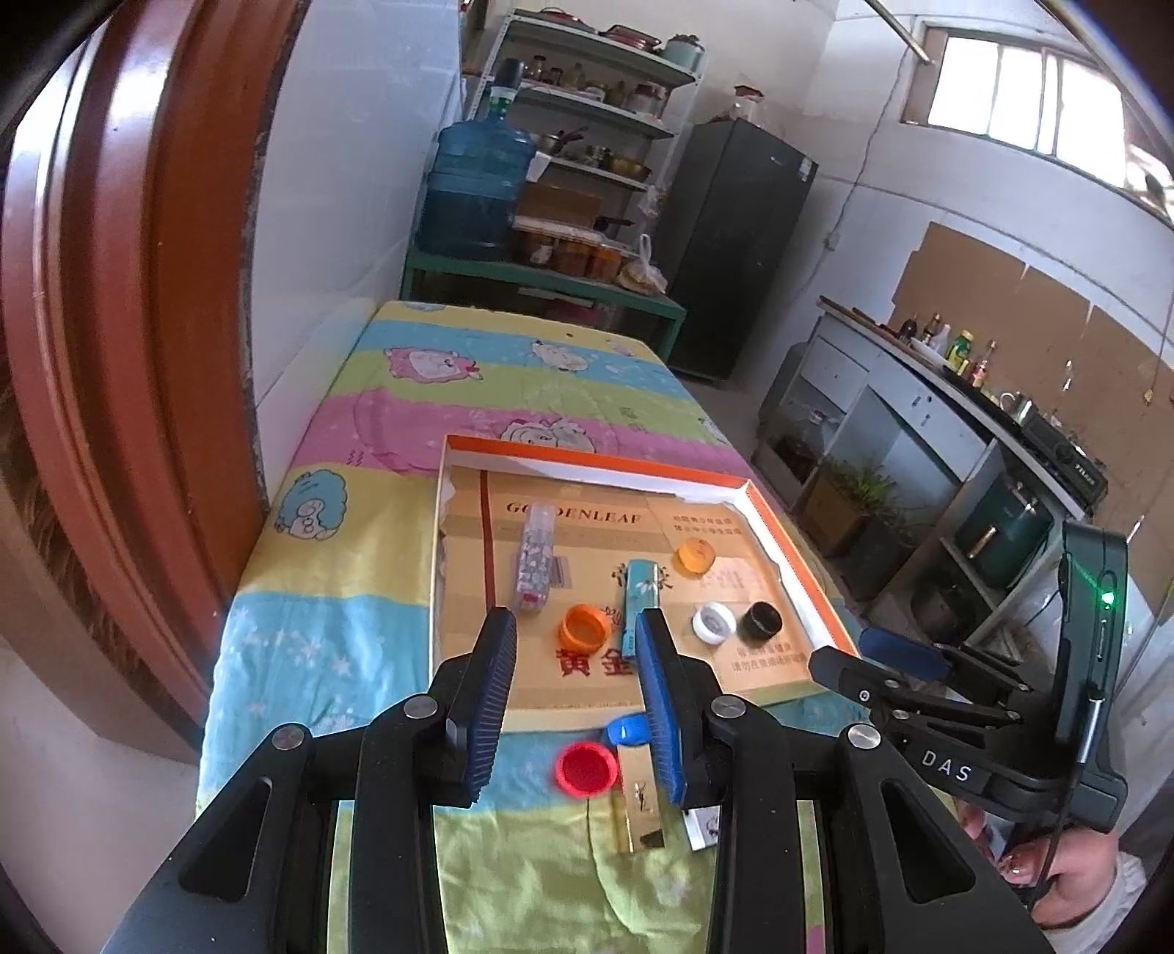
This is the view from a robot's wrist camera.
Q1. With y measured downward from the top of the image, whose center has the lower y number, the gold flat packet @ (636,804) or the orange lid?
A1. The orange lid

Q2. Relative to the blue cap @ (625,731), does the black cap @ (759,621) belong to the background or the foreground of the shot?
A2. The background

